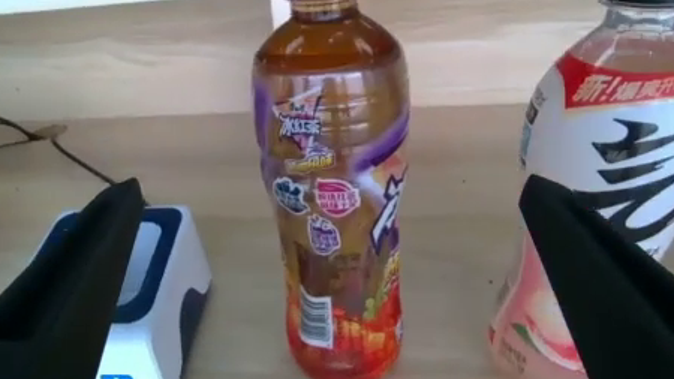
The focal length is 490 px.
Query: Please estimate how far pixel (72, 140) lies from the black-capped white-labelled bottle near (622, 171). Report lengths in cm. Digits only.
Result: 56.4
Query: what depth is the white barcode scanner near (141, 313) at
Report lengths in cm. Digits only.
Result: 22.8
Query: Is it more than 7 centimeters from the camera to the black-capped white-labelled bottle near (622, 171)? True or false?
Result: True
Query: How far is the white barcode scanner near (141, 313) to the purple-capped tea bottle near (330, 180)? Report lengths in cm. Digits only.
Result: 12.0
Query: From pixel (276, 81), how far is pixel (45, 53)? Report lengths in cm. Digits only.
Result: 51.7
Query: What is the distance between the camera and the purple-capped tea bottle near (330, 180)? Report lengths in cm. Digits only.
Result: 18.8
